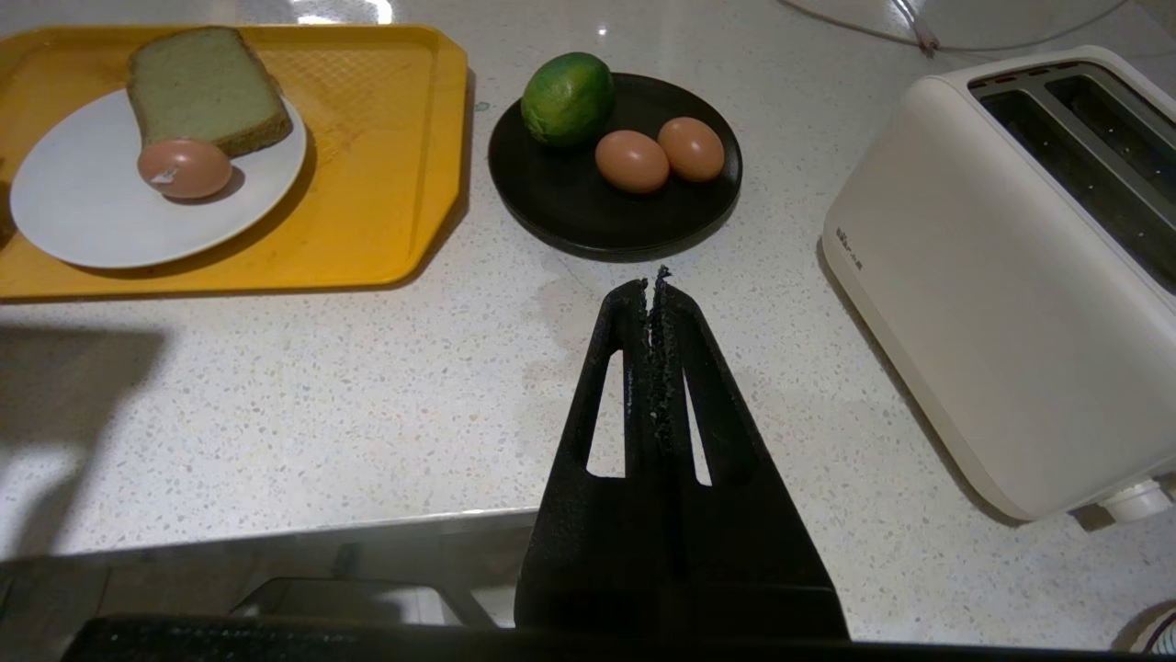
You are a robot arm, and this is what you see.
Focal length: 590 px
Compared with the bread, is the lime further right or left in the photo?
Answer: Right.
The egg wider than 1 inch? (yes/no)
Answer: Yes.
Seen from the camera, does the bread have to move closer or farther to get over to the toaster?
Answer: Closer.
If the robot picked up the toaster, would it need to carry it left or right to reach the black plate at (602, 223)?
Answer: Left.
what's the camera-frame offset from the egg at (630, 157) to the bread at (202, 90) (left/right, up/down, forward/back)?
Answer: Left by 13.3 inches, up by 2.5 inches and forward by 1.0 inches.
